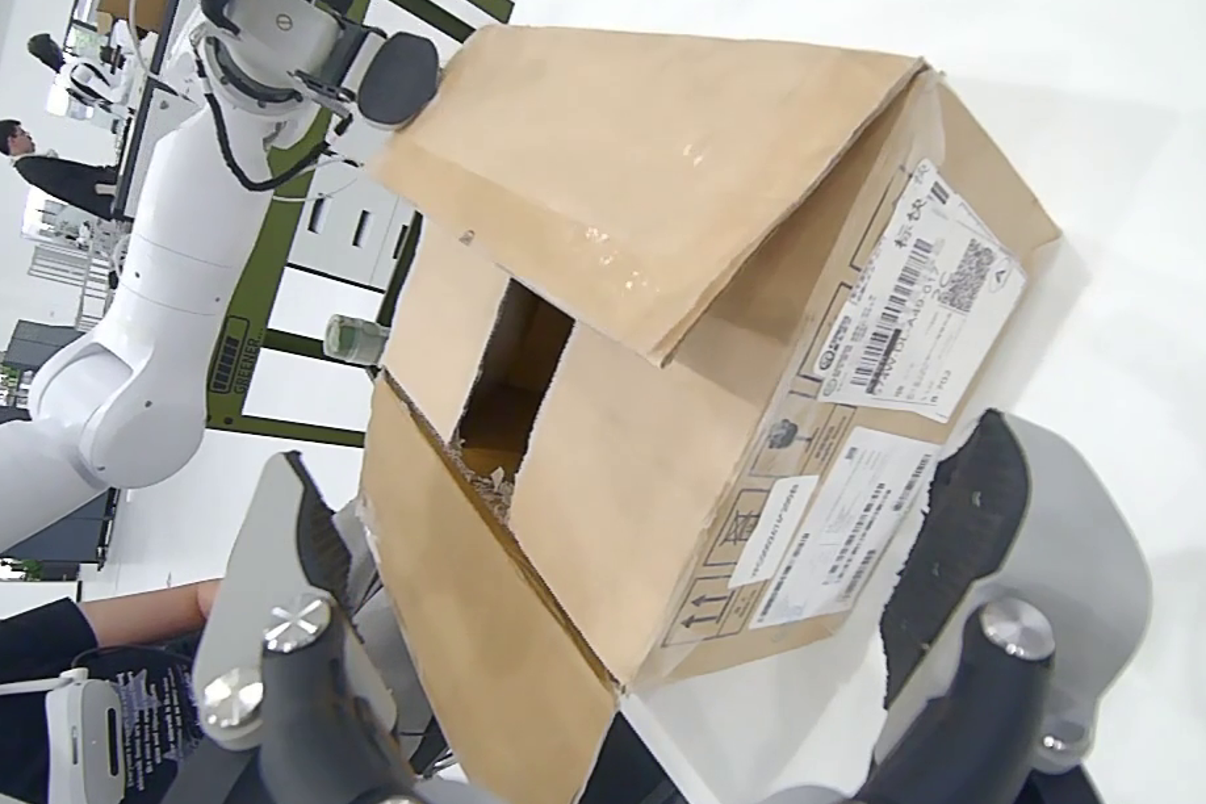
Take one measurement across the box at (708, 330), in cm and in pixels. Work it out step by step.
Physical size ≈ 25.0 cm
Edges: (691, 674), (724, 41)
Size in pixels = √((724 - 691)² + (674 - 41)²) = 634 px
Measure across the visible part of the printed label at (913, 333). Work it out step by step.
Physical size ≈ 8.0 cm
Edges: (875, 407), (975, 216)
Size in pixels = √((975 - 875)² + (407 - 216)²) = 216 px
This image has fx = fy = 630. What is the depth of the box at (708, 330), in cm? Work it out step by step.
Depth = focal length × physical size / size in pixels = 630 × 25.0 / 634 = 24.8 cm
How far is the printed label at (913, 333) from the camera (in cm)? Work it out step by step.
Depth = focal length × physical size / size in pixels = 630 × 8.0 / 216 = 23.3 cm
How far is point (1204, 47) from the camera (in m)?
0.247
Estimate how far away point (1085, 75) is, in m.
0.282
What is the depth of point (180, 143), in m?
0.450
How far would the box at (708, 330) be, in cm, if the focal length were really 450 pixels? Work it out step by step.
Depth = focal length × physical size / size in pixels = 450 × 25.0 / 634 = 17.7 cm
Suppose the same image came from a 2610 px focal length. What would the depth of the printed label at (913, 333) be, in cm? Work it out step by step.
Depth = focal length × physical size / size in pixels = 2610 × 8.0 / 216 = 96.7 cm
